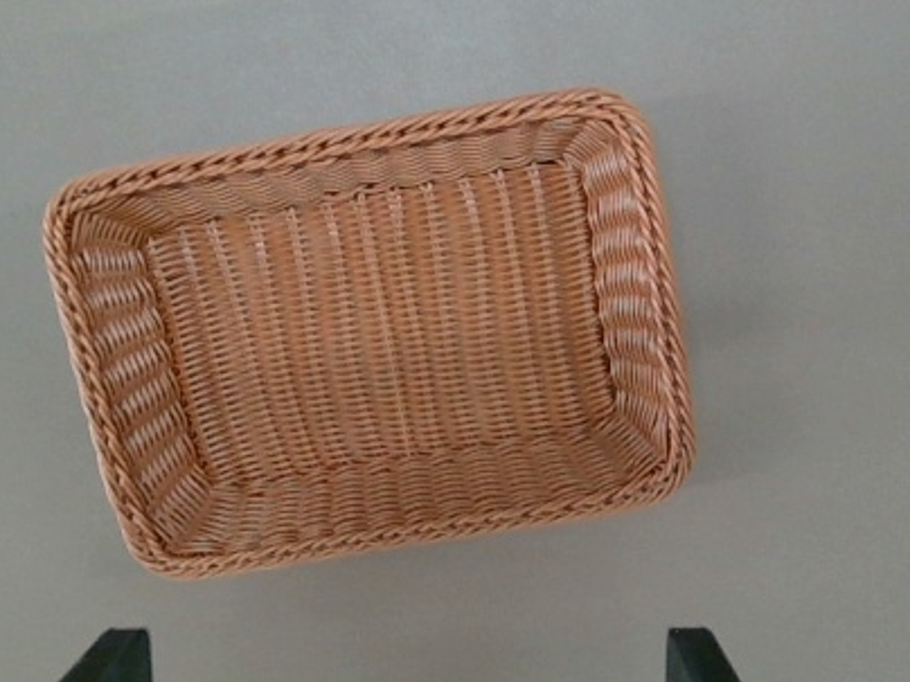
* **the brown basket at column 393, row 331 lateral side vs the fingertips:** Left
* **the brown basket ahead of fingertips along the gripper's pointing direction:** 39 centimeters
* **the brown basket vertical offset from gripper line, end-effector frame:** 2 centimeters up
